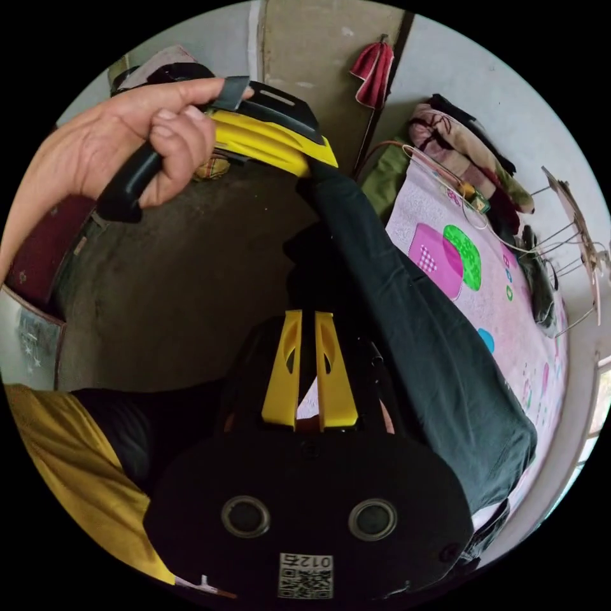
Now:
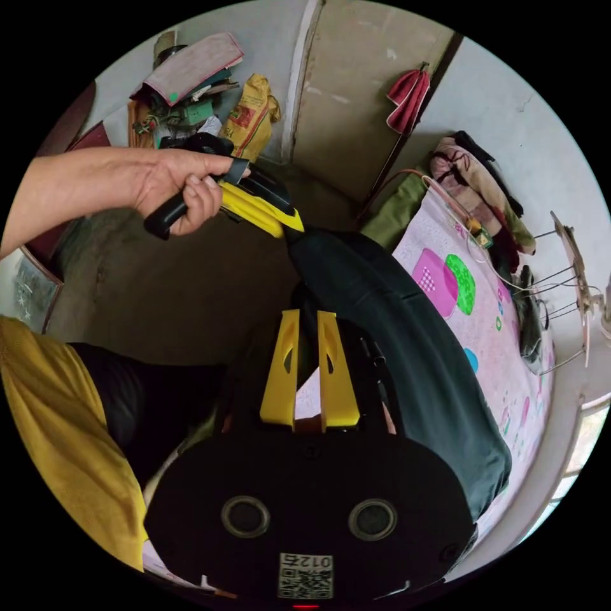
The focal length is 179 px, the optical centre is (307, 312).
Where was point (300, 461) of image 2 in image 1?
on the gripper
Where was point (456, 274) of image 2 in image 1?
[458, 247]
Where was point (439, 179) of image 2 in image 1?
[421, 147]
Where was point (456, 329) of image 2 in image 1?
[466, 309]
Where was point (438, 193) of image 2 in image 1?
[422, 161]
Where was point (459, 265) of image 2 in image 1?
[460, 236]
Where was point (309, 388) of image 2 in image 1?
[305, 409]
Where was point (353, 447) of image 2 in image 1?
on the gripper
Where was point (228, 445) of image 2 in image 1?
on the gripper
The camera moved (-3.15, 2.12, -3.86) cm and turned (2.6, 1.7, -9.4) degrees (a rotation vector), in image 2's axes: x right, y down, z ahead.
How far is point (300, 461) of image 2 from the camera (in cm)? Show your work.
Same point in image 1: it moves with the camera, so can't triangulate
Depth by eye ≈ 4.2 cm
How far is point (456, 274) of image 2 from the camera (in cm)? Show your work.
Same point in image 1: (458, 247)
Lens distortion: too large to triangulate
Depth by eye ≈ 37.1 cm
